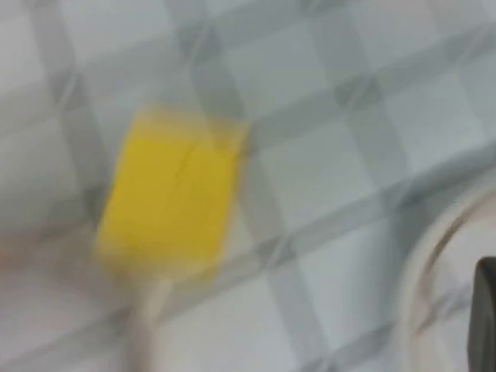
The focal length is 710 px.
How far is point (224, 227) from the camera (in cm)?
21.2
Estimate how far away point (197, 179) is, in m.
0.21
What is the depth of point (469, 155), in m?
0.27
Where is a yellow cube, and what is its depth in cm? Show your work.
Location: (166, 214)
Opposite edges: (114, 184), (230, 208)
Span in the image = √((230 − 114)² + (208 − 184)²) = 118 px
True span ≈ 3.5 cm
Depth = focal length × true span / span in the image = 710 × 3.5 / 118 = 21.1 cm
